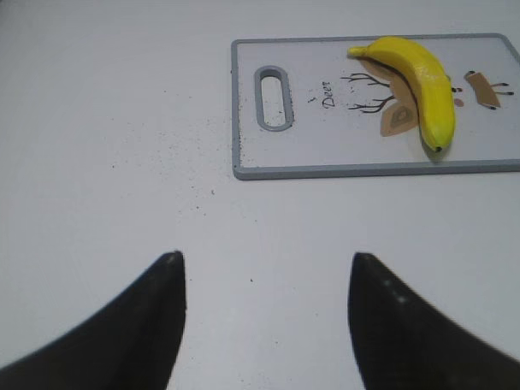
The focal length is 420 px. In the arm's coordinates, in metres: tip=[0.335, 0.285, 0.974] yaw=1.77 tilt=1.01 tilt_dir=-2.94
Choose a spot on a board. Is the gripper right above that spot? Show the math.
Board: at (326, 150)
Where the gripper would land: below the picture
Gap right in the picture ≈ 0.065 m
Gap up in the picture ≈ 0.236 m
Picture right, in the arm's axes = (cos(yaw), sin(yaw)) = (cos(1.77), sin(1.77)) = (-0.198, 0.980)
Picture up, in the arm's axes = (-sin(yaw), cos(yaw)) = (-0.980, -0.198)
Move = gap right × picture right + gap up × picture up = 0.065 × (-0.198, 0.980) + 0.236 × (-0.980, -0.198) = (-0.244, 0.017) m
New position = tip + move = (0.335, 0.285) + (-0.244, 0.017) = (0.091, 0.302) m
Length of the move = √((-0.244)² + 0.017²) = 0.245 m
Lined up (within 0.02 m)? 0.245 ≥ 0.02, so no
